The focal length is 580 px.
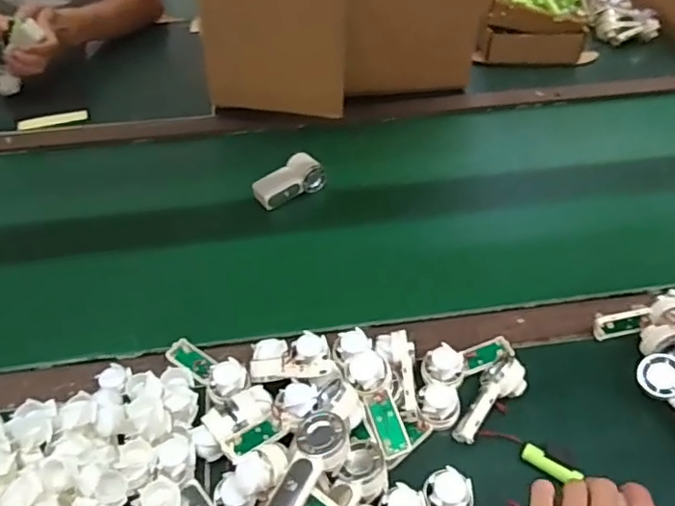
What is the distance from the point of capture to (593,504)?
1.326ft

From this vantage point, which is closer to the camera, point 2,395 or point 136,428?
point 136,428

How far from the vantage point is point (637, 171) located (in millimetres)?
1004

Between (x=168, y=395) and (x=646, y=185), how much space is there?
89.1 centimetres

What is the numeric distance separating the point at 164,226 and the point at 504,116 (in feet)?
1.857

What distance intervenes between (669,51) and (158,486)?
1.118 meters

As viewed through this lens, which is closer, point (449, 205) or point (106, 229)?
point (106, 229)

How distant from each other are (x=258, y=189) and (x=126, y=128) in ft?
0.869

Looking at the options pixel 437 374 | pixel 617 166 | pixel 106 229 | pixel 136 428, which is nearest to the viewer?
pixel 136 428

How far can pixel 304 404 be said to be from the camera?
49.4 centimetres

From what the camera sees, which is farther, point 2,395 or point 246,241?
point 246,241

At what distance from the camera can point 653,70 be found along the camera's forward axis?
1.065m

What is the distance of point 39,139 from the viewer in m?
0.865

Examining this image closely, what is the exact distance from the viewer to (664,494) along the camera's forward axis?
1.590 feet

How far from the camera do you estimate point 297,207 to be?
760mm

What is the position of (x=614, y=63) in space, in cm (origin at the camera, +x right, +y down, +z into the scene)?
(52.4, -35.7, 108.8)

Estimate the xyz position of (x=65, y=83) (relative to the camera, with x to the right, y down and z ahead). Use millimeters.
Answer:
(-472, -295, 1001)

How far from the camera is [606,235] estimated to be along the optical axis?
1034mm

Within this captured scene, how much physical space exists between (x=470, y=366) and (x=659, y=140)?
677mm

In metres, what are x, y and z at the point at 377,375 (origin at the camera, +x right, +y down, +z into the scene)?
(0.034, 0.105, 0.491)

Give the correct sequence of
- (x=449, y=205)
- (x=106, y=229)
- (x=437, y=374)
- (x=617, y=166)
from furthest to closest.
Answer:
1. (x=617, y=166)
2. (x=449, y=205)
3. (x=106, y=229)
4. (x=437, y=374)

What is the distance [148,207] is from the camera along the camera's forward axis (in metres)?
0.755

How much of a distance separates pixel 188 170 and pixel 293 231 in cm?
18.2
